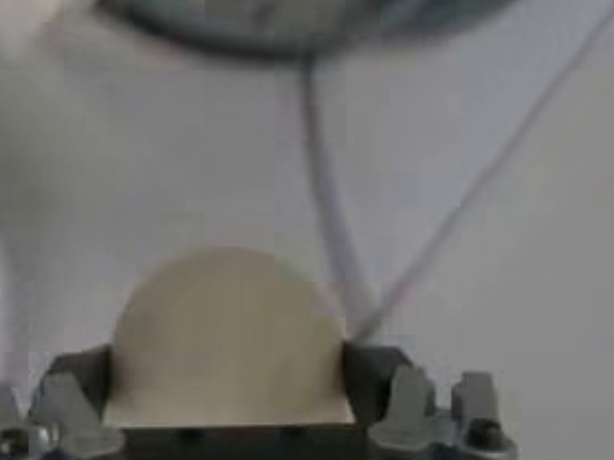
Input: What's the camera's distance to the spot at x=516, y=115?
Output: 59 cm
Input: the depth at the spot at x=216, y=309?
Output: 23 cm
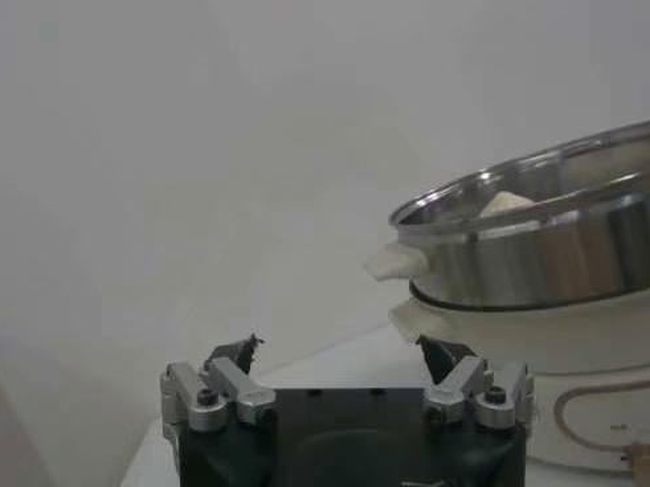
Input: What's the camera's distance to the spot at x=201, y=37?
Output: 63 cm
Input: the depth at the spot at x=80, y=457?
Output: 68 cm
